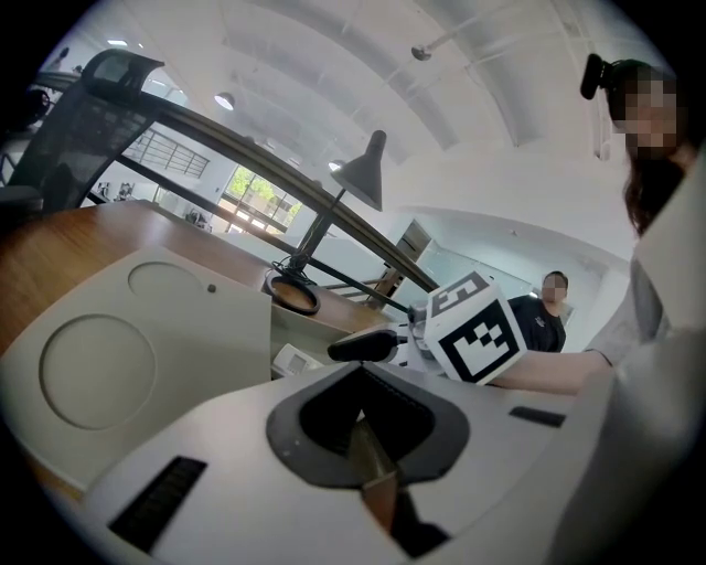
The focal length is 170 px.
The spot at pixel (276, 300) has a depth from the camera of 0.31 m.
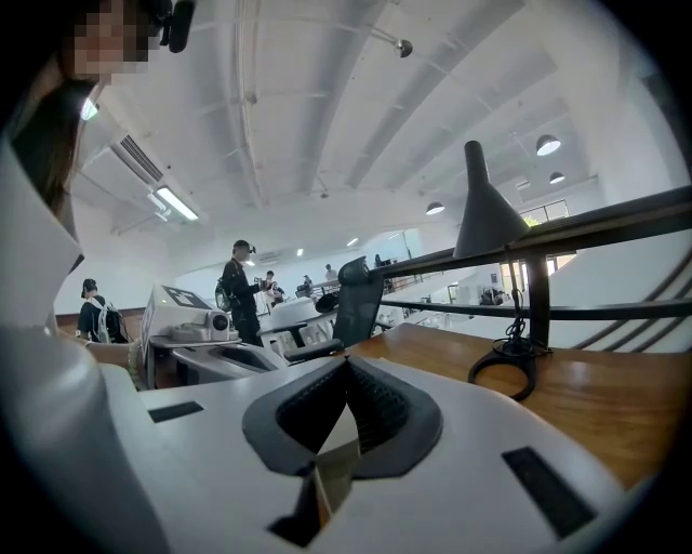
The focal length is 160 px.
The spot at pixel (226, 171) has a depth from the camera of 2.38 m.
